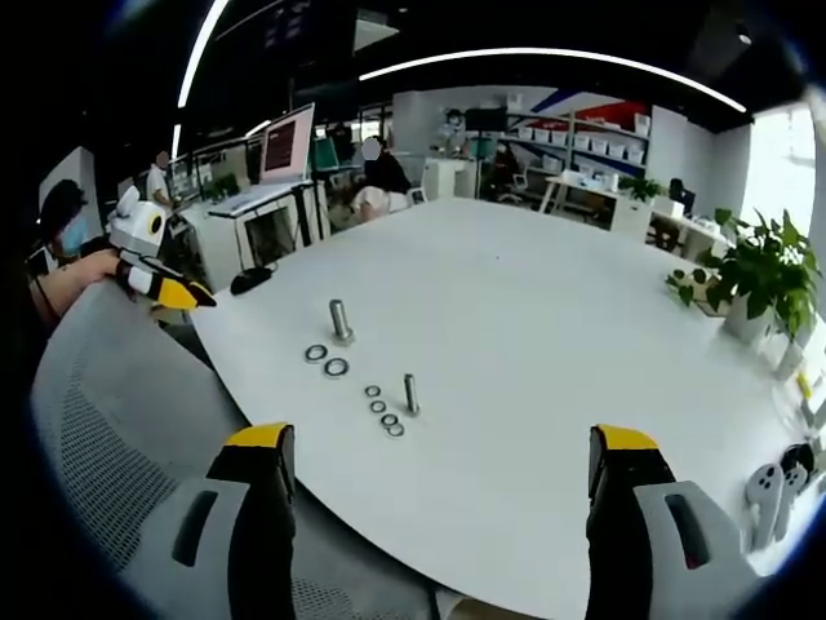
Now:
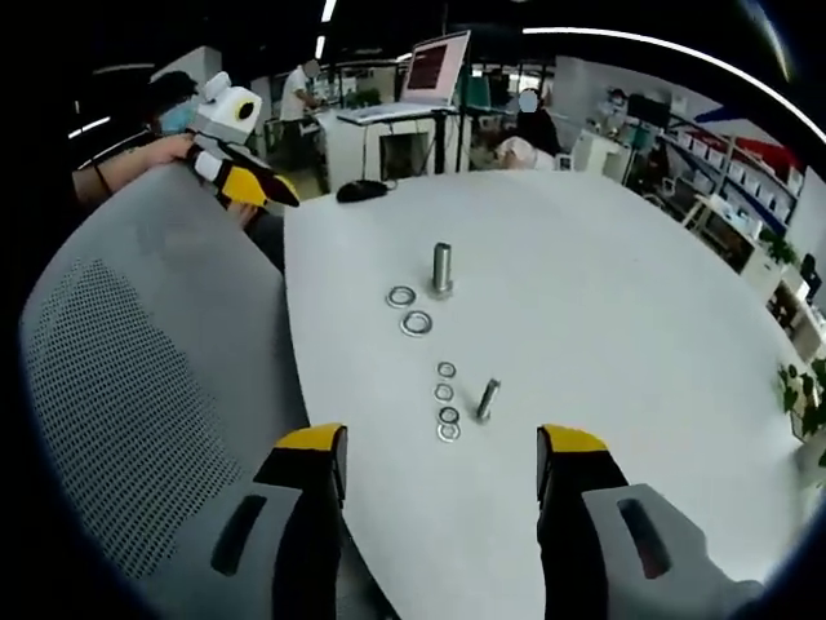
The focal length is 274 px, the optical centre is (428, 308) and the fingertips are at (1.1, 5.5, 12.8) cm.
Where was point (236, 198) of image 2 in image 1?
[171, 307]
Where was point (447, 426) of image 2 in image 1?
[392, 428]
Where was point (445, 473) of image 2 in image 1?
[407, 459]
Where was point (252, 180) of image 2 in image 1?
[180, 288]
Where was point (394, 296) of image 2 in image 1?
[310, 355]
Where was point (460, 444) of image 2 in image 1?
[406, 437]
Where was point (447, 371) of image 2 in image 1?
[373, 391]
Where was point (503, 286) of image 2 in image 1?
[393, 317]
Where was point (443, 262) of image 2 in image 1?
[339, 315]
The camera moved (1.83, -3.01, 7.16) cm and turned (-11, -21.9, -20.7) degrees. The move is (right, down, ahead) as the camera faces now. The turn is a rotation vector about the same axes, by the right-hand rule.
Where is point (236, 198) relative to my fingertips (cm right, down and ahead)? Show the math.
Match in image 1: (171, 307)
Lens distortion: too large to triangulate
Depth by eye ≈ 19.1 cm
Right of the camera ≈ -17.7 cm
Down from the camera ≈ -10.1 cm
From the fingertips = (right, down, depth) - fingertips = (-17.7, -10.1, 19.1) - (1.1, 5.5, 12.8) = (-18.8, -15.6, 6.3) cm
Between the fingers? no
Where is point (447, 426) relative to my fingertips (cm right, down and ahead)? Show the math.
Match in image 1: (392, 428)
Lens distortion: small
Corrected for the turn = (392, 428) rotated by (11, 21.9, 20.7) degrees = (466, 369)
Parallax in y = 369 - 426 = -57 px
Pixels from centre = 369 - 308 = 61 px
Depth = (focal length · move down - pixels from centre · move ahead) / parallax = (274 · (-3.01) - 61 · 7.16) / (-57) = (-824.74 - 436.76) / (-57) = -1261.5 / (-57) = 22.1 cm
Right of the camera ≈ 1.6 cm
Down from the camera ≈ 10.2 cm
From the fingertips = (right, down, depth) - fingertips = (1.6, 10.2, 22.1) - (1.1, 5.5, 12.8) = (0.5, 4.7, 9.3) cm
Between the fingers? no
